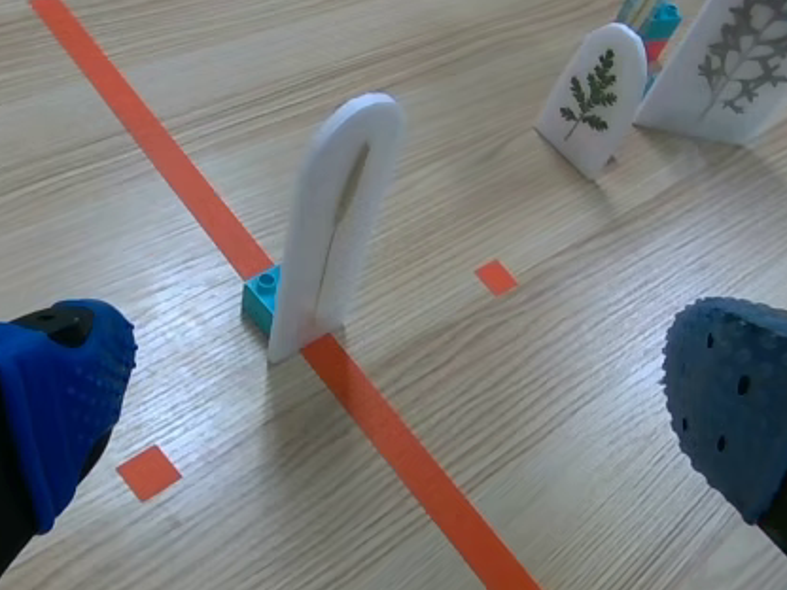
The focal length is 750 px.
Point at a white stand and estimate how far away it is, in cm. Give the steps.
Pixel: (585, 121)
Opposite edges: (560, 76), (633, 116)
Span in pixels = sqrt((633 - 560)^2 + (116 - 76)^2) = 83 px
True span: about 5.4 cm
Depth = focal length * true span / span in pixels = 750 * 5.4 / 83 = 48.8 cm
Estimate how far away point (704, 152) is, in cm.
53.2
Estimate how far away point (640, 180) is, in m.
0.50
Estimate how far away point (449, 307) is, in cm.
40.3
